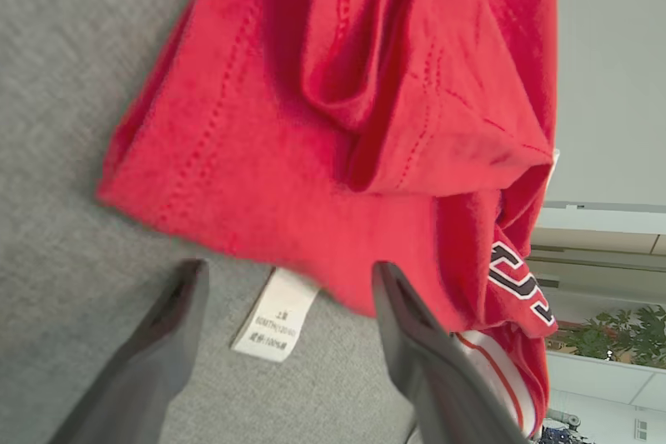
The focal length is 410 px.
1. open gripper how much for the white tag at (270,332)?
1 in
